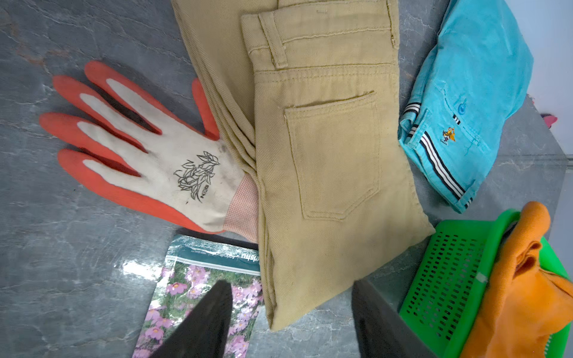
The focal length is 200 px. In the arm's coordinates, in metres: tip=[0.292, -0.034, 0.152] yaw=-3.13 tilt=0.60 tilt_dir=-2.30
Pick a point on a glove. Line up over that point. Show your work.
Glove: pixel (148, 148)
Spot straight below the gripper: (236, 223)
Gap right in the image ≈ -0.074 m
Gap up in the image ≈ 0.071 m
Image right, in the arm's axes = (cos(yaw), sin(yaw)) = (cos(-3.13), sin(-3.13)) = (-1.000, -0.012)
Image up, in the arm's axes = (-sin(yaw), cos(yaw)) = (0.012, -1.000)
Move = gap right * image right + gap up * image up = -0.074 * (-1.000, -0.012) + 0.071 * (0.012, -1.000) = (0.075, -0.070) m
New position = tip + move = (0.292, -0.034) + (0.075, -0.070) = (0.367, -0.104) m
Length of the move = sqrt(0.075^2 + (-0.070)^2) = 0.103 m
Lined up to begin with (within 0.02 m)? 0.103 >= 0.02, so no
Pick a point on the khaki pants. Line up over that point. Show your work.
Khaki pants: pixel (325, 155)
Spot straight below the gripper: (236, 223)
Gap right in the image ≈ 0.093 m
Gap up in the image ≈ 0.067 m
Image right, in the arm's axes = (cos(yaw), sin(yaw)) = (cos(-3.13), sin(-3.13)) = (-1.000, -0.012)
Image up, in the arm's axes = (-sin(yaw), cos(yaw)) = (0.012, -1.000)
Move = gap right * image right + gap up * image up = 0.093 * (-1.000, -0.012) + 0.067 * (0.012, -1.000) = (-0.092, -0.068) m
New position = tip + move = (0.292, -0.034) + (-0.092, -0.068) = (0.200, -0.102) m
Length of the move = sqrt((-0.092)^2 + (-0.068)^2) = 0.114 m
Lined up to begin with (within 0.02 m)? 0.114 >= 0.02, so no
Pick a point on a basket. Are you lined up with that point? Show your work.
Basket: pixel (449, 272)
Spot straight below the gripper: (236, 223)
Gap right in the image ≈ 0.290 m
Gap up in the image ≈ -0.086 m
Image right, in the arm's axes = (cos(yaw), sin(yaw)) = (cos(-3.13), sin(-3.13)) = (-1.000, -0.012)
Image up, in the arm's axes = (-sin(yaw), cos(yaw)) = (0.012, -1.000)
Move = gap right * image right + gap up * image up = 0.290 * (-1.000, -0.012) + (-0.086) * (0.012, -1.000) = (-0.291, 0.083) m
New position = tip + move = (0.292, -0.034) + (-0.291, 0.083) = (0.001, 0.049) m
Length of the move = sqrt((-0.291)^2 + 0.083^2) = 0.303 m
Lined up (within 0.02 m)? 0.303 >= 0.02, so no
